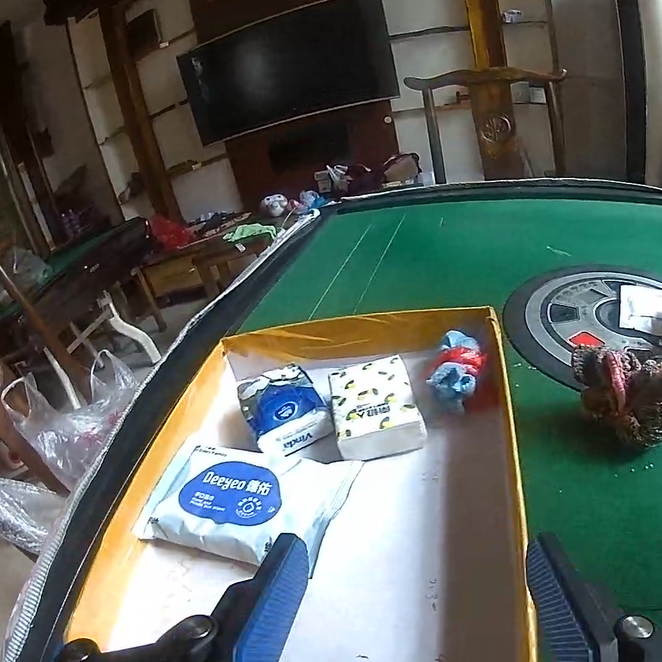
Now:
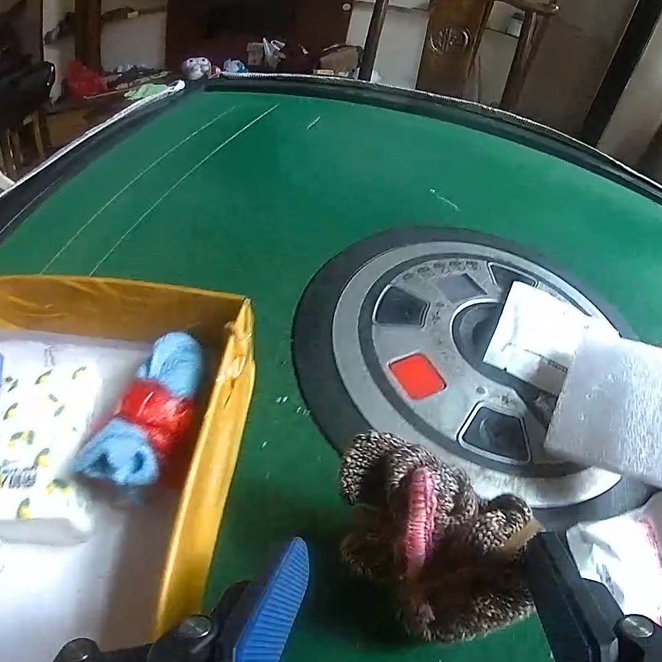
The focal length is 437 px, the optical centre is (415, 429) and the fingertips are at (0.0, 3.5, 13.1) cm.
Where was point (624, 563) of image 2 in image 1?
out of view
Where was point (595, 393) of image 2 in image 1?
out of view
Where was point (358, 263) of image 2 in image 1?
[526, 297]
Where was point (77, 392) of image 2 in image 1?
[399, 367]
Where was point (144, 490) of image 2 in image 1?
[465, 402]
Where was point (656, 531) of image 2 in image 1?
out of view
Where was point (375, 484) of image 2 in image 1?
[589, 368]
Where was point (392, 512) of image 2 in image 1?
[602, 379]
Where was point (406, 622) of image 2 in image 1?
[626, 433]
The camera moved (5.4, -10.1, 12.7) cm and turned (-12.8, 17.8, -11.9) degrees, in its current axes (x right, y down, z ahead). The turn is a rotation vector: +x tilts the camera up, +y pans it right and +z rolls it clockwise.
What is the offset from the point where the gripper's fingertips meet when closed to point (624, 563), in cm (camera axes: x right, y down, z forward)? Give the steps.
In image 1: out of view, so can't triangulate
Depth ~ 17.5 cm
Right of the camera ~ 9.5 cm
Down from the camera ~ 6.1 cm
From the fingertips = (right, down, depth) - fingertips = (9.5, 6.1, 17.5) - (0.0, 3.5, 13.1) = (9.5, 2.6, 4.4) cm
Is that point where the fingertips would close? no
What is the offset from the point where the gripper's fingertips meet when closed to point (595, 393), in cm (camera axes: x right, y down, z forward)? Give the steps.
In image 1: out of view, so can't triangulate
Depth ~ 19.8 cm
Right of the camera ~ 8.7 cm
Down from the camera ~ -1.8 cm
From the fingertips = (right, down, depth) - fingertips = (8.7, -1.8, 19.8) - (0.0, 3.5, 13.1) = (8.7, -5.3, 6.7) cm
Is that point where the fingertips would close? no
